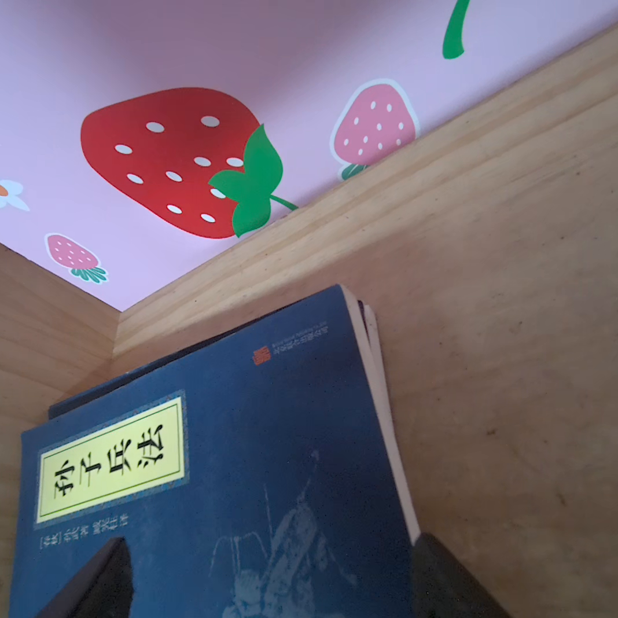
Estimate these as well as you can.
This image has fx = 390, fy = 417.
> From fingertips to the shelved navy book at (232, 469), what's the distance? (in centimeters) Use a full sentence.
The shelved navy book at (232, 469) sits 4.9 centimeters from the gripper's fingertips.
